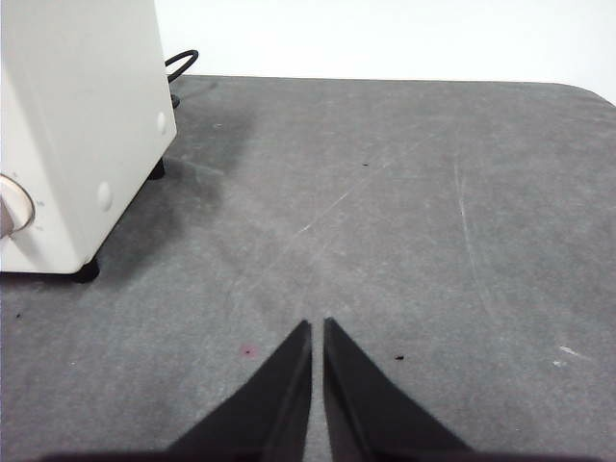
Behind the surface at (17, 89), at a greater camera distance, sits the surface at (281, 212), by 17.0 cm.
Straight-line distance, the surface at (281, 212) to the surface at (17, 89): 20.7 cm.
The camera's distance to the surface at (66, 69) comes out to 23.4 cm.
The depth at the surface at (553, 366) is 24.8 cm.
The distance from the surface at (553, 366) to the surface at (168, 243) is 26.8 cm.
